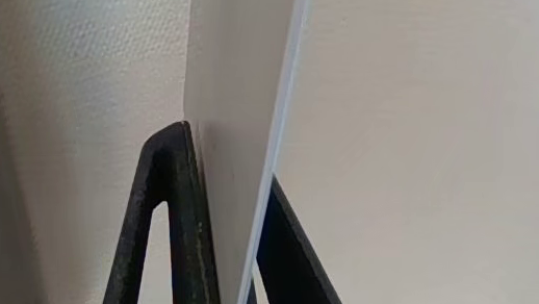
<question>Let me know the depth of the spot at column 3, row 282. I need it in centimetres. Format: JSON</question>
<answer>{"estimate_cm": 14.9}</answer>
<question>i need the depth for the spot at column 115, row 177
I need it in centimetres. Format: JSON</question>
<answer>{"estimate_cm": 17.5}</answer>
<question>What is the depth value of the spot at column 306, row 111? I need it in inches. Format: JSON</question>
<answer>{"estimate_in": 8.3}</answer>
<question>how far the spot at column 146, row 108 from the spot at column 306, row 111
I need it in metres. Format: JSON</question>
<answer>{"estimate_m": 0.058}</answer>
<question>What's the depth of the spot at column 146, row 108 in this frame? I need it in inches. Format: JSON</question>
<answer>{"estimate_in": 6.7}</answer>
